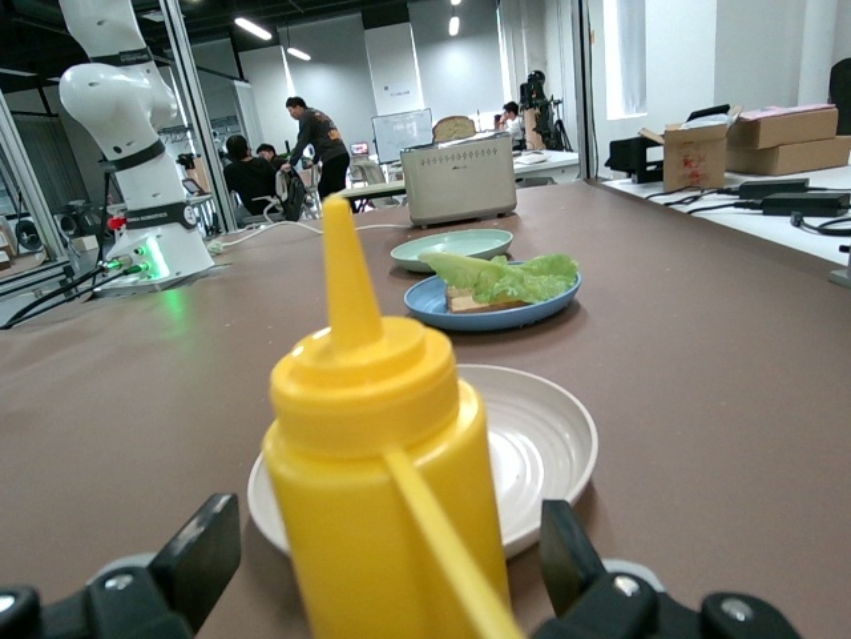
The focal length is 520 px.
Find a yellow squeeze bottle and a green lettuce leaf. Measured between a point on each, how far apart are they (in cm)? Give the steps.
Yellow squeeze bottle: pixel (376, 458), depth ≈ 10.8 cm
Green lettuce leaf: pixel (541, 278), depth ≈ 54.5 cm
Offset in the image plane ≈ 15.0 cm
Depth offset = 54.5 − 10.8 = 43.7 cm
Distance = √(offset in the image plane² + depth offset²) = √(15.0² + 43.7²) = 46.2 cm
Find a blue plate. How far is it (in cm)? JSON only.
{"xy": [427, 296], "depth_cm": 62.3}
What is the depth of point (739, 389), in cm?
35.1
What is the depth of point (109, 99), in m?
0.854
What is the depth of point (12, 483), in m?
0.378
